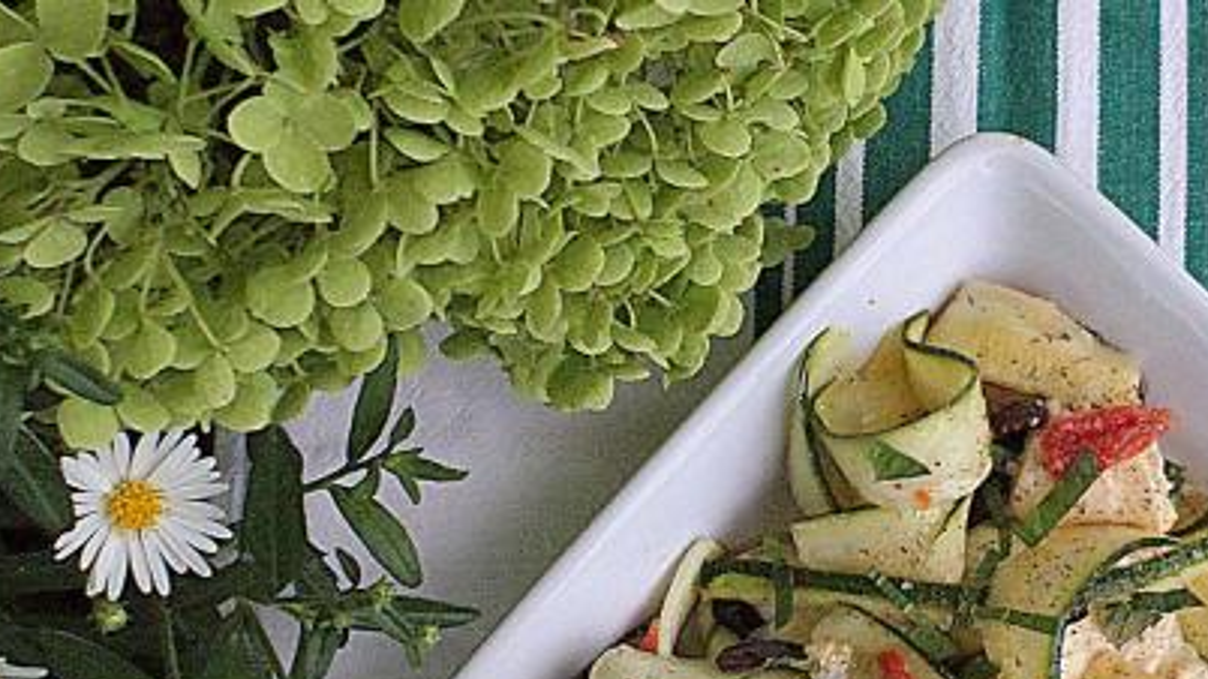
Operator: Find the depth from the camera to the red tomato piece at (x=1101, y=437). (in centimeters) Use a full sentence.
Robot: In camera coordinates, the red tomato piece at (x=1101, y=437) has a depth of 81.7 cm.
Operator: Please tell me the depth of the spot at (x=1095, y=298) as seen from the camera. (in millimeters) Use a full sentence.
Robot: The distance from the camera to the spot at (x=1095, y=298) is 829 mm.
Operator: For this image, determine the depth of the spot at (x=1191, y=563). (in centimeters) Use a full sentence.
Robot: Seen from the camera, the spot at (x=1191, y=563) lies at a depth of 81.4 cm.
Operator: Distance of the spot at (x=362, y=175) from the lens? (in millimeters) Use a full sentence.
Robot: From the lens, the spot at (x=362, y=175) is about 672 mm away.
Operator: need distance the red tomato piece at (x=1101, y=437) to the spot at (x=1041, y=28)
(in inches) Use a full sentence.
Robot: The estimated distance from the spot at (x=1041, y=28) to the red tomato piece at (x=1101, y=437) is 4.5 in.
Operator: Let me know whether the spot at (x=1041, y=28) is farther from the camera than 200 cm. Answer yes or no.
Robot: no
